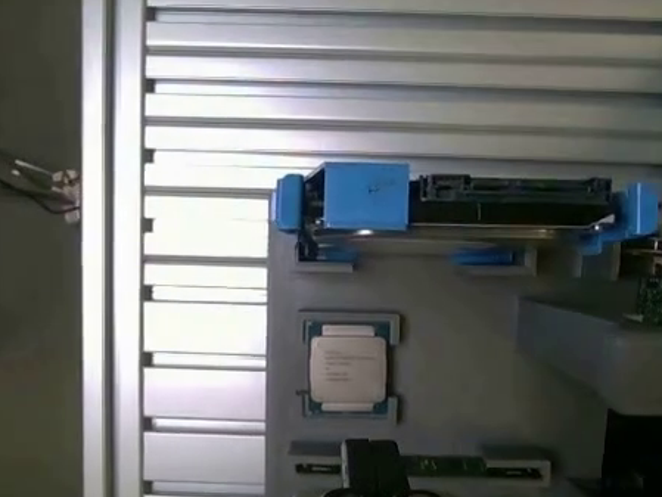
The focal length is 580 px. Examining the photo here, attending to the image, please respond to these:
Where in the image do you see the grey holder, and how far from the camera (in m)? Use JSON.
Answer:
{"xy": [482, 393], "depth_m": 0.332}

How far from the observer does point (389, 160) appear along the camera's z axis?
1.136ft

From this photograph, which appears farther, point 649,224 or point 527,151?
point 527,151

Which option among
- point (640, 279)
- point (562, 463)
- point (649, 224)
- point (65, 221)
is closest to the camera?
point (649, 224)

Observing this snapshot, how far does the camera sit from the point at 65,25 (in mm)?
1138

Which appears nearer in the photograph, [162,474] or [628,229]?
[628,229]

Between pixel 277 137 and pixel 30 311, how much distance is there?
1.020 metres

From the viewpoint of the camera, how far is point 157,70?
0.342 metres

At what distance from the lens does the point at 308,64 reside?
34.2 centimetres

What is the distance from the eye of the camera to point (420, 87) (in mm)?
342

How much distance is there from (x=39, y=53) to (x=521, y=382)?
1.148m

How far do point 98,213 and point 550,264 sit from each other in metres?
0.263

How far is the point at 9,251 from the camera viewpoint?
1.157m

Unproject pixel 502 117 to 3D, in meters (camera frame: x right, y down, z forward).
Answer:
(0.098, -0.075, 0.341)

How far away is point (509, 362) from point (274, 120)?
194 mm

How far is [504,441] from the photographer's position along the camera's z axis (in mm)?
332

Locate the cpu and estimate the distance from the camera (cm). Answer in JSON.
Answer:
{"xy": [348, 367], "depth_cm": 32.0}

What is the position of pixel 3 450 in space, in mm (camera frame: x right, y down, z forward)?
(-686, 422, 1163)

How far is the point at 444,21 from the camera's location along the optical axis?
34.2 cm

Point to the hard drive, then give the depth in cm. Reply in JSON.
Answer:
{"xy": [471, 201], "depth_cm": 18.5}
